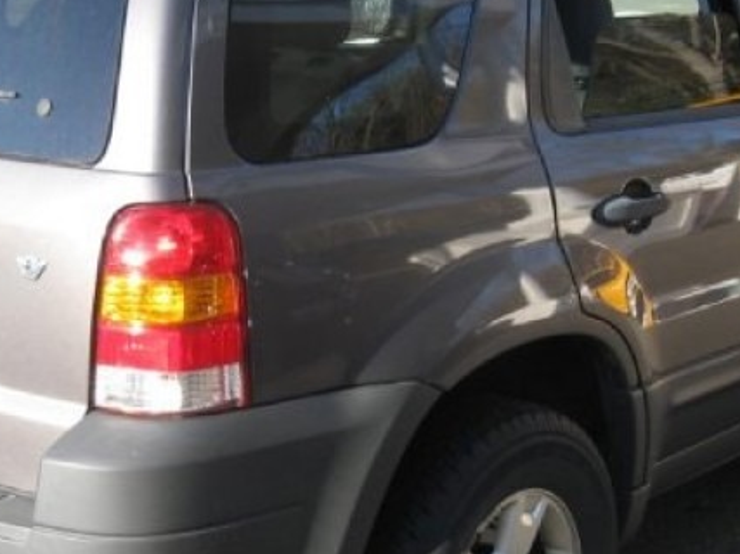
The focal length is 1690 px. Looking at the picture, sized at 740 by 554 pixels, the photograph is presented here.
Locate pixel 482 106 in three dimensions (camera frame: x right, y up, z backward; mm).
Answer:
(216, 327, -3232)

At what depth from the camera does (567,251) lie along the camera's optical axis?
332 cm

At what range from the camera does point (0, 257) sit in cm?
280

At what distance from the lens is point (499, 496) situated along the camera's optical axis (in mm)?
3204

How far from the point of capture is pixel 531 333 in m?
3.22

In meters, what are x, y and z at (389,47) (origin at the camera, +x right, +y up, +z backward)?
(0.03, 0.42, -3.10)

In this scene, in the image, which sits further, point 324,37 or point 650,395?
point 650,395

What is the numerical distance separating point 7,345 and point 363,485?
65 centimetres

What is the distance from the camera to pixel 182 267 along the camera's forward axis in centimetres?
269

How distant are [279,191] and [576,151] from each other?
2.71 ft

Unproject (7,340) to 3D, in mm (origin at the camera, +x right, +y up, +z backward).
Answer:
(-607, -106, -2813)

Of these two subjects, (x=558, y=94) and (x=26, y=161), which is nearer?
(x=26, y=161)

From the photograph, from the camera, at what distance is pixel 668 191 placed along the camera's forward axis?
362 cm

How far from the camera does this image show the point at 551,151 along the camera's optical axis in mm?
3345

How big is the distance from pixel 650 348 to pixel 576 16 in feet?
2.38

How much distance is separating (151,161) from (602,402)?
1.32m

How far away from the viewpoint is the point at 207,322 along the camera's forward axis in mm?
2716

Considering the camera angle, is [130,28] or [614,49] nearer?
[130,28]

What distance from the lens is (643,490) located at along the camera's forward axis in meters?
3.75

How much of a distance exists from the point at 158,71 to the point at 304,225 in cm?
36

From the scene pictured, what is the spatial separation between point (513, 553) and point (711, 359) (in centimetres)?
79
